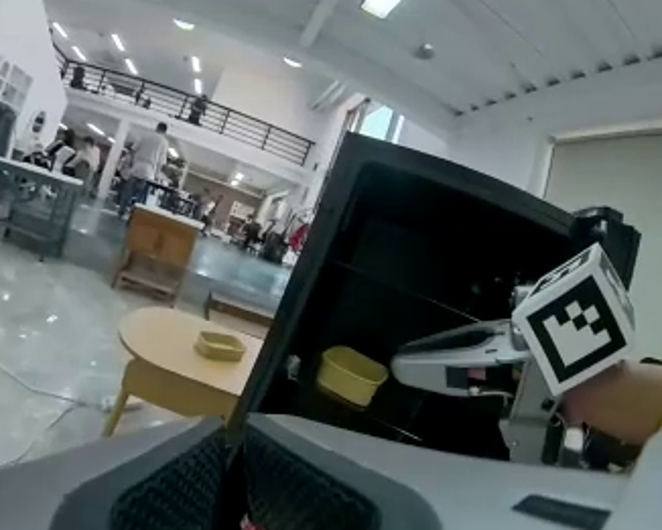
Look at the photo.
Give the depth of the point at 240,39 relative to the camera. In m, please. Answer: 2.46 m
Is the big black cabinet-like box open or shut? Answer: Open
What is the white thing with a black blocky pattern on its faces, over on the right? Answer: A cube with a fiducial marker
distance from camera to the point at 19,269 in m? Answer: 1.51 m
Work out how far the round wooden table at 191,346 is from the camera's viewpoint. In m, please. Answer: 0.89 m
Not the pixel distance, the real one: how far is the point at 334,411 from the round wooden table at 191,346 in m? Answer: 0.57 m
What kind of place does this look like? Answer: A large indoor workspace with a balcony
